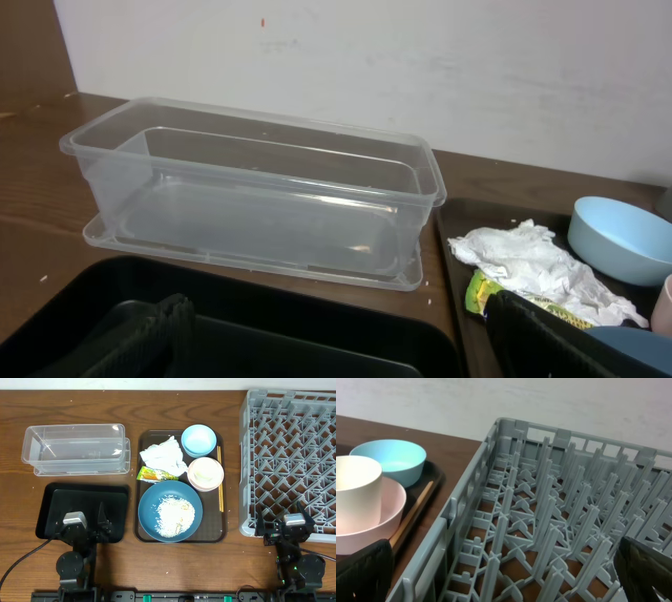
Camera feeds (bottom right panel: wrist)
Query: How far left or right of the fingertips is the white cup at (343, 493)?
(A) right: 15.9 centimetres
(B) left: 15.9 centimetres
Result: (B)
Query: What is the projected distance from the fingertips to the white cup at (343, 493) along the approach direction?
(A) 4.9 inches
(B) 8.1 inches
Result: (A)
